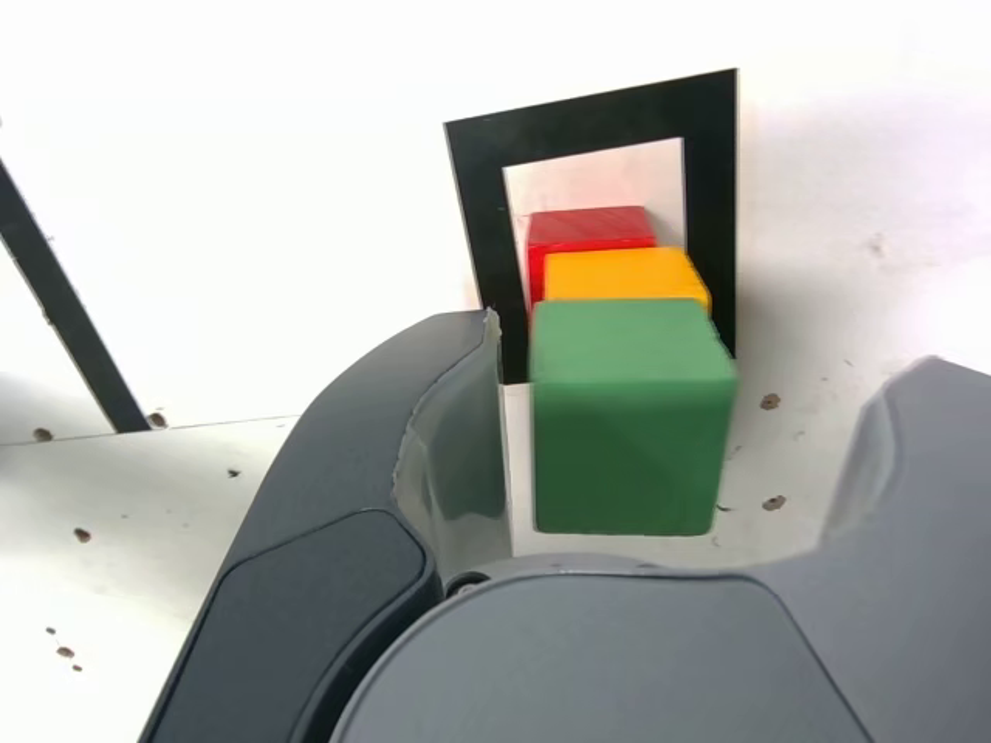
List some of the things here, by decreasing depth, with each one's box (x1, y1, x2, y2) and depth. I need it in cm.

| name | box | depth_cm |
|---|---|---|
| red cube | [526, 206, 657, 306] | 19.4 |
| yellow cube | [545, 248, 711, 313] | 16.1 |

